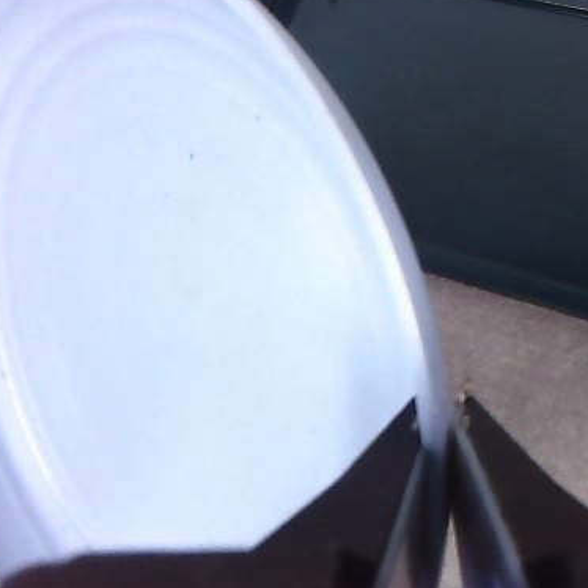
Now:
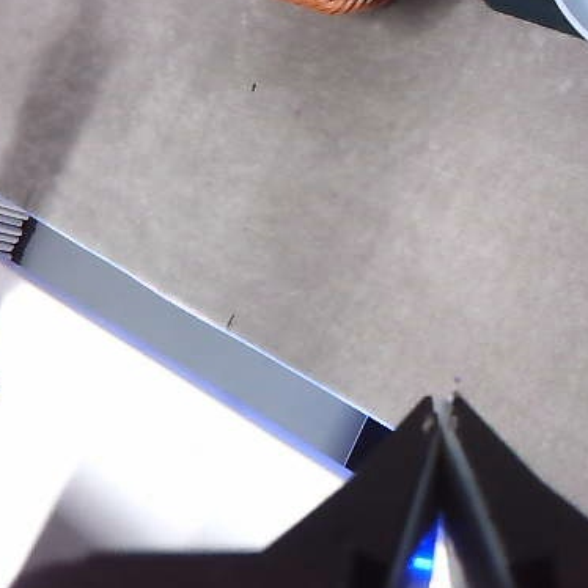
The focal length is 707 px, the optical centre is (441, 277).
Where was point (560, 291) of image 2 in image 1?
hidden
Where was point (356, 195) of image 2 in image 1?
hidden
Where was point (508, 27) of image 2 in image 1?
hidden
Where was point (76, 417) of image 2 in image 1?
out of view
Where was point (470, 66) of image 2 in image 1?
hidden
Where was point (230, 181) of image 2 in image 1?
out of view
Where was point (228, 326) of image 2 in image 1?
out of view
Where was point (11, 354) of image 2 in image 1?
out of view
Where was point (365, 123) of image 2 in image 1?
hidden
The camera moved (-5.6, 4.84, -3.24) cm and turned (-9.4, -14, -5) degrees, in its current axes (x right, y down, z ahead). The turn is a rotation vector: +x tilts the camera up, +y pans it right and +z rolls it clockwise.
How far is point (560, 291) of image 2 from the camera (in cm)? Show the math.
In image 1: hidden, so can't triangulate
Estimated depth ≈ 37.6 cm
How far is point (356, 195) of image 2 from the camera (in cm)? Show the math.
In image 1: hidden, so can't triangulate
Estimated depth ≈ 43.7 cm
